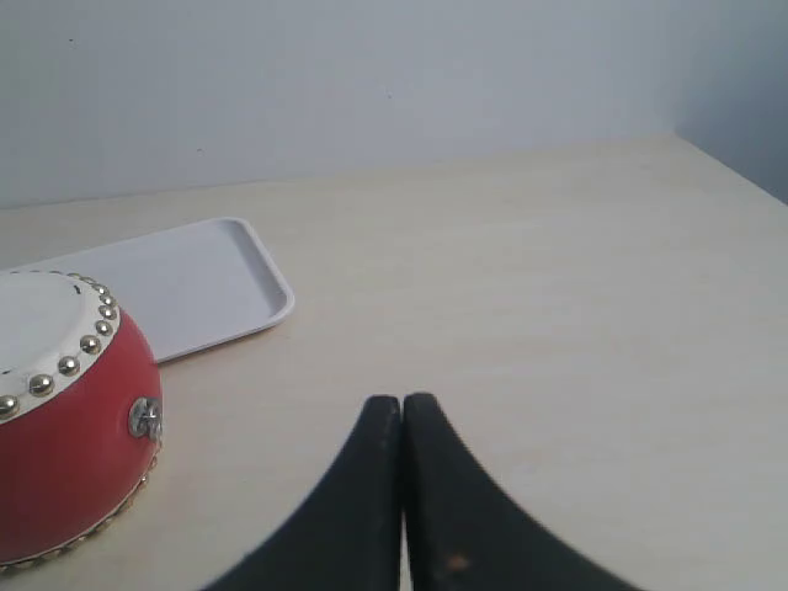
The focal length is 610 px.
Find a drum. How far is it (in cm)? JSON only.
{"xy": [68, 420], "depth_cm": 27.0}
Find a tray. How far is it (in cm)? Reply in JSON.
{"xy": [186, 289], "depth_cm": 49.8}
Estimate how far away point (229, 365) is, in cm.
42.0
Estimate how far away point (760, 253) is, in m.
0.501
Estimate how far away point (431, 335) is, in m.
0.434
